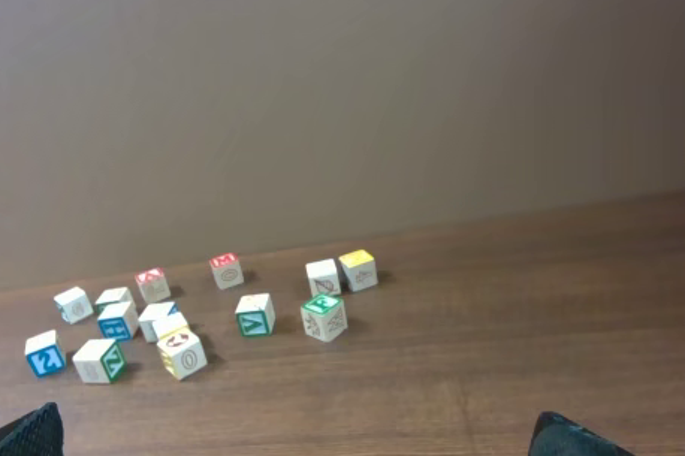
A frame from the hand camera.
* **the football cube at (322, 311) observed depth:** 43.1 cm.
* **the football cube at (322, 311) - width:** 3.8 cm.
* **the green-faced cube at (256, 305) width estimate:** 3.6 cm.
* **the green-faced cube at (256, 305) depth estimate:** 46.6 cm.
